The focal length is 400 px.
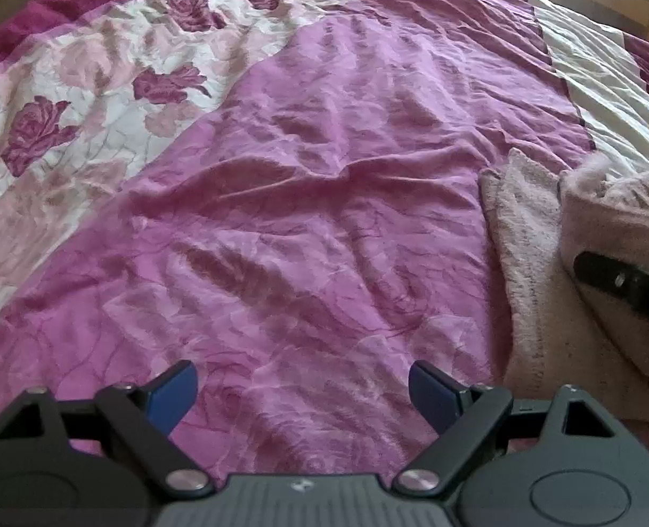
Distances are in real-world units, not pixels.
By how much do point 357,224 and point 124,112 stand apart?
10.13 inches

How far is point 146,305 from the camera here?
21.1cm

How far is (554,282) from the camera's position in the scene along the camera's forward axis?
0.730ft

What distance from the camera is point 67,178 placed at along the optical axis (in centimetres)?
27.1

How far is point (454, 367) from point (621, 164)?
0.38m

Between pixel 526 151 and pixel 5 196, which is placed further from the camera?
pixel 526 151

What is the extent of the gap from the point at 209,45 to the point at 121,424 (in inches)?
20.56

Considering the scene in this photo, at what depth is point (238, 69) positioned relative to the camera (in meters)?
0.42

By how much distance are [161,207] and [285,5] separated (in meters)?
0.56

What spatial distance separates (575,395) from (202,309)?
189mm

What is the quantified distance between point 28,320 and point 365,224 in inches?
8.95

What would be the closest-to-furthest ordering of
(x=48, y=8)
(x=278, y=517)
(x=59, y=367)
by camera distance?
(x=278, y=517) → (x=59, y=367) → (x=48, y=8)

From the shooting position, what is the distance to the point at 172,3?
1.614 ft

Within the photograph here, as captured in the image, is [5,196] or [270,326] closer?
[270,326]

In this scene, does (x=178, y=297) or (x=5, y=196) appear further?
(x=5, y=196)

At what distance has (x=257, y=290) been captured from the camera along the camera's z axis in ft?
0.75

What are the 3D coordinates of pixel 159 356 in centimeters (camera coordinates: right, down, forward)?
(-8.6, 4.9, 19.0)

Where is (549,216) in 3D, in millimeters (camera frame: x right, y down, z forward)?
(179, -38, 278)

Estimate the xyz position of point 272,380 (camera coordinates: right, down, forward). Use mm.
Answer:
(-26, 59, 192)

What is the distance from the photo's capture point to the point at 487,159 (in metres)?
0.33

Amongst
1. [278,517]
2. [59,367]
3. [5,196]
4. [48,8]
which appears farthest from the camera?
[48,8]

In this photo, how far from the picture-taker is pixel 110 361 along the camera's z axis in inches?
7.17

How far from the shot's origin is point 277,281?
0.755 feet
